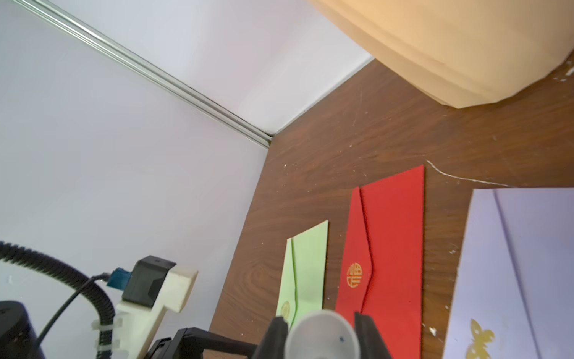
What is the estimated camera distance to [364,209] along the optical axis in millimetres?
348

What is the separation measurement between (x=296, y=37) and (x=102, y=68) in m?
0.504

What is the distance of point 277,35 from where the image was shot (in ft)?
1.763

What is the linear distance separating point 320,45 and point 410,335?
499 millimetres

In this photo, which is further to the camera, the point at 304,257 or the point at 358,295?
the point at 304,257

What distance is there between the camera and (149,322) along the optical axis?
0.728ft

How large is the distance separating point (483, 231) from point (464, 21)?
0.514ft

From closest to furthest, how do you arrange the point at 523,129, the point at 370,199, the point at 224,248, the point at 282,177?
the point at 523,129
the point at 370,199
the point at 282,177
the point at 224,248

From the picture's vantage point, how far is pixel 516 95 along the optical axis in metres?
0.225

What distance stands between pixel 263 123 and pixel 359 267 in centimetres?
60.5

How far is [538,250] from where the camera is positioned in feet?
0.546

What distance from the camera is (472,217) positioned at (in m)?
0.216

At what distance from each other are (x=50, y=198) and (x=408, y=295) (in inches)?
28.22

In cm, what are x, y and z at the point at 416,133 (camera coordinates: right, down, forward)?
(17.4, -5.6, 32.3)

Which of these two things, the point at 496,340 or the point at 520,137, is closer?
the point at 496,340

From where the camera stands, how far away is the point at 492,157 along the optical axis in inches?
8.86

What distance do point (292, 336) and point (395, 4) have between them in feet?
0.637

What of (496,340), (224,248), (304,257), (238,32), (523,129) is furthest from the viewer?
(224,248)

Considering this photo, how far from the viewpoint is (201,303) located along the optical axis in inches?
27.28

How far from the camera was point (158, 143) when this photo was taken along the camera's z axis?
2.361 ft

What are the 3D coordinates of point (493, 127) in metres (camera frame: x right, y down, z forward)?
(0.206, -0.048, 0.234)

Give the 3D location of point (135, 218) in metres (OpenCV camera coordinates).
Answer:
(-0.369, 0.091, 0.660)
